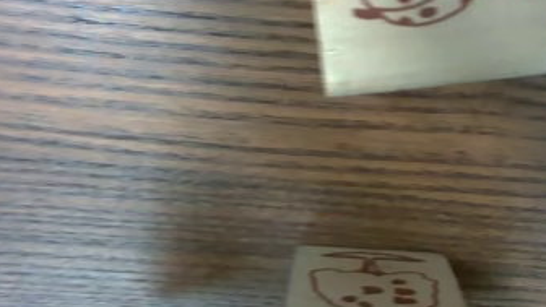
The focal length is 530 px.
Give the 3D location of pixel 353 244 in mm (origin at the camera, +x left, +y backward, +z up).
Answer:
(-17, -107, -19)

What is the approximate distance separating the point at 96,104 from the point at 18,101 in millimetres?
15

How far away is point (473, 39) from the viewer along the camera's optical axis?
65mm

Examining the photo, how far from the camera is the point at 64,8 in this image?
10.3cm

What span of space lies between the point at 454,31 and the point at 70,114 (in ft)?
0.25

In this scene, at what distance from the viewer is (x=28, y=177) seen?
0.11 m

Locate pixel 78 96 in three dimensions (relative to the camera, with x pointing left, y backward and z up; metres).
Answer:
(0.037, -0.107, 0.011)

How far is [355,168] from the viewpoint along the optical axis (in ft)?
0.34

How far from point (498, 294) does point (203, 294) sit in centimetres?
6.3

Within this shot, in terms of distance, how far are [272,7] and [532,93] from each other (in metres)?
0.05

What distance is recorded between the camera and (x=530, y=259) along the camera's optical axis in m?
0.10

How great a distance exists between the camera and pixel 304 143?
103 mm

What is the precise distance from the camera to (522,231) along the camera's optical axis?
3.97 inches

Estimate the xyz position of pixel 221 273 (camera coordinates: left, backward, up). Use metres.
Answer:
(0.011, -0.112, -0.026)

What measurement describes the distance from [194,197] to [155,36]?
3.2 centimetres

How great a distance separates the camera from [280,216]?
0.351ft

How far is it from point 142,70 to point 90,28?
1.2 centimetres

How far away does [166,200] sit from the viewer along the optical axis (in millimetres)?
110
